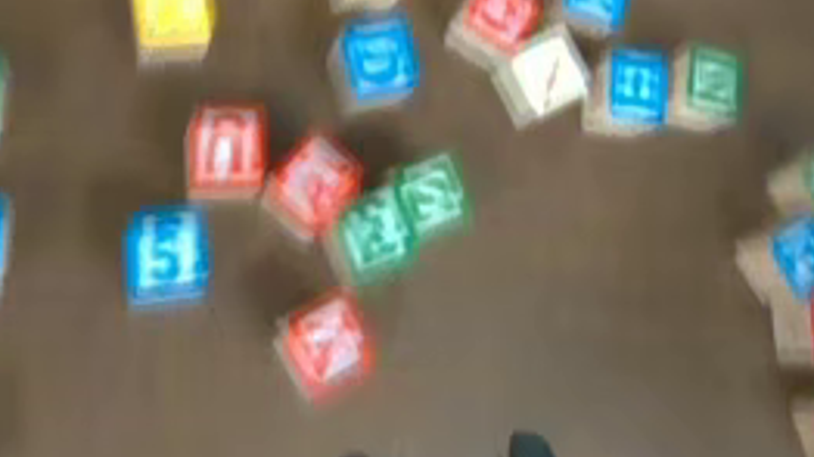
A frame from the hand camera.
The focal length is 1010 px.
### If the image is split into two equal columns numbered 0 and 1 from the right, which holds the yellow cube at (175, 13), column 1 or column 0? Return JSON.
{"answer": "column 1"}

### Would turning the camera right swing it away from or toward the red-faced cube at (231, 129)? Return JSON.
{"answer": "away from"}

